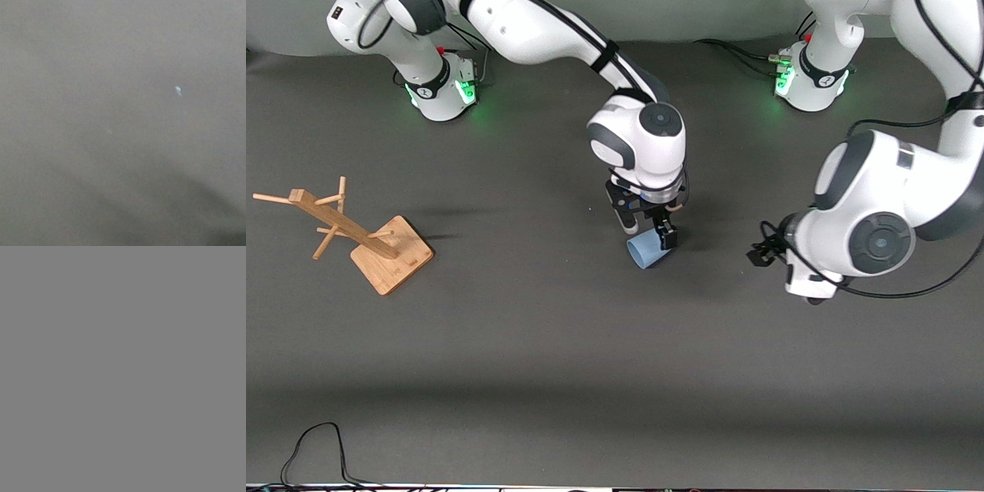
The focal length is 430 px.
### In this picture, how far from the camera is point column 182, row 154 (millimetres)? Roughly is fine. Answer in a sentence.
I'd say 401 millimeters.

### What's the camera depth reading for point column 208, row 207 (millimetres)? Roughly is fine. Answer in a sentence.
The depth is 415 millimeters.

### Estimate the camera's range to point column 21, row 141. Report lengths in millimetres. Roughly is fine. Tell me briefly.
Looks like 437 millimeters.

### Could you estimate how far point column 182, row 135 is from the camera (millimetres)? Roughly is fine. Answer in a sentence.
Its depth is about 393 millimeters.

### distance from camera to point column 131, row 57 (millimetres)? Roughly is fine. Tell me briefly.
378 millimeters from the camera.

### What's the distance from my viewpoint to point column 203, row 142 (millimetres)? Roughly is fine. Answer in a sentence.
I'd say 391 millimeters.

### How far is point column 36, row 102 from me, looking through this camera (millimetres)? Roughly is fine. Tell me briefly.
About 416 millimeters from the camera.

